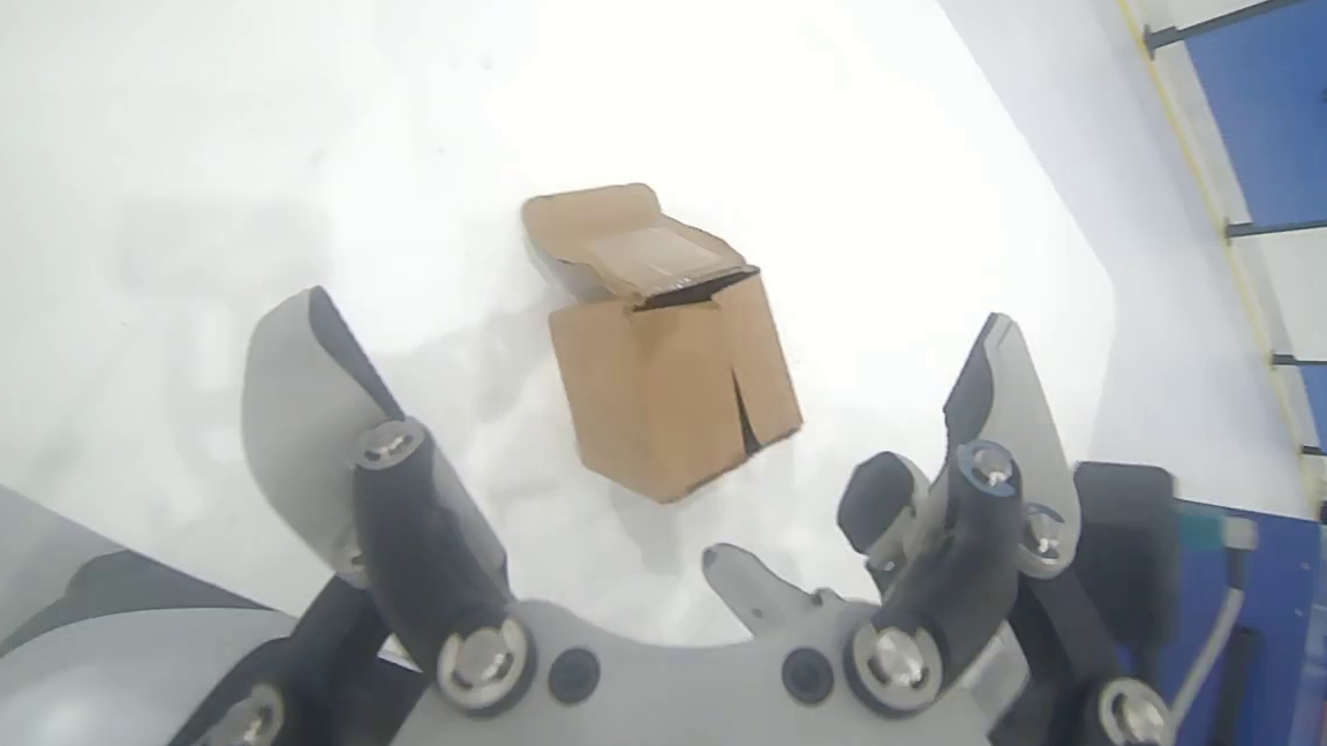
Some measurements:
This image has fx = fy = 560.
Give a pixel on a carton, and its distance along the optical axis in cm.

column 671, row 387, 22.1 centimetres

